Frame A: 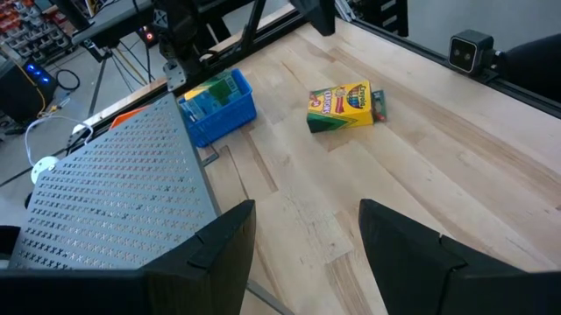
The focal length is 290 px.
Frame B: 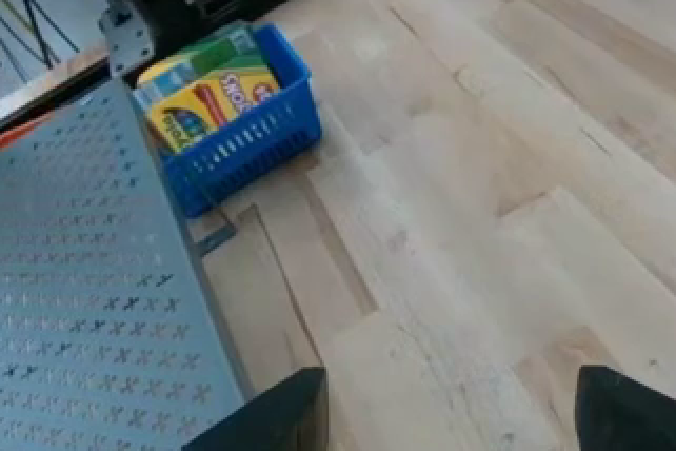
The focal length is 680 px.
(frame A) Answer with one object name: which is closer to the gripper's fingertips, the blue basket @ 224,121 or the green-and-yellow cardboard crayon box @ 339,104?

the green-and-yellow cardboard crayon box

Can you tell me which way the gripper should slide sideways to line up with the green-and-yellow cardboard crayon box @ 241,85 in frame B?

left

